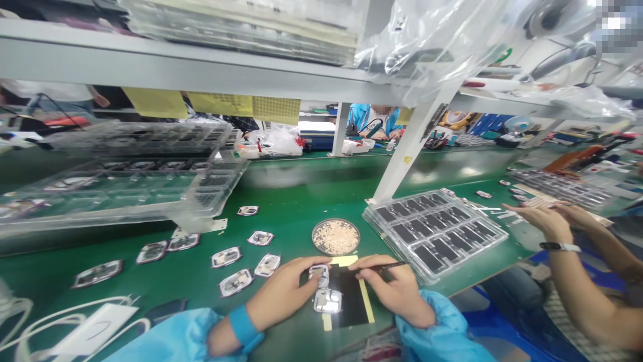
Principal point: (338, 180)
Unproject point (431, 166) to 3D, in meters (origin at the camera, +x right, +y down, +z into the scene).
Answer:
(0.795, -0.153, 1.331)

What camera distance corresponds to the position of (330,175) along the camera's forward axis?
67.5 centimetres

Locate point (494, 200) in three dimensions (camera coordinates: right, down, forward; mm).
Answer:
(620, 111, 616)

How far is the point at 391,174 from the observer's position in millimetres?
421

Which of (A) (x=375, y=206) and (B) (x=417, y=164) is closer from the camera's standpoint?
(A) (x=375, y=206)

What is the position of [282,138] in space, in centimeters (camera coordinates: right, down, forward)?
(-23.3, -23.3, 66.1)

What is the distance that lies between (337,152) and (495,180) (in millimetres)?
814

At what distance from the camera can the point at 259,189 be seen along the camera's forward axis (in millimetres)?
545

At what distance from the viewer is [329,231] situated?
394 millimetres

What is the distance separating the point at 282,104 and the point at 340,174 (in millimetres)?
411

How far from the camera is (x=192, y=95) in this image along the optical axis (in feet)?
1.537

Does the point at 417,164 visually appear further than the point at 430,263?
Yes

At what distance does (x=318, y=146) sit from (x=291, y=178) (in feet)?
1.066

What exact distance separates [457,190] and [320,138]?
708 mm

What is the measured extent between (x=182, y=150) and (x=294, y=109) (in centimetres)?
38.9

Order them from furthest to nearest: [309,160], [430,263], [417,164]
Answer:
[417,164], [309,160], [430,263]

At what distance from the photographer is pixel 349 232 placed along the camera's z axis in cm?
39.7

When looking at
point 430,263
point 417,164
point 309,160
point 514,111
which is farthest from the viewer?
point 417,164

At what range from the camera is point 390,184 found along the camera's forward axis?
0.437m

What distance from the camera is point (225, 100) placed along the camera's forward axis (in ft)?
1.668

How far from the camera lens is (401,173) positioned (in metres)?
0.413

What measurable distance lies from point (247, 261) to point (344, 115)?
2.350 ft
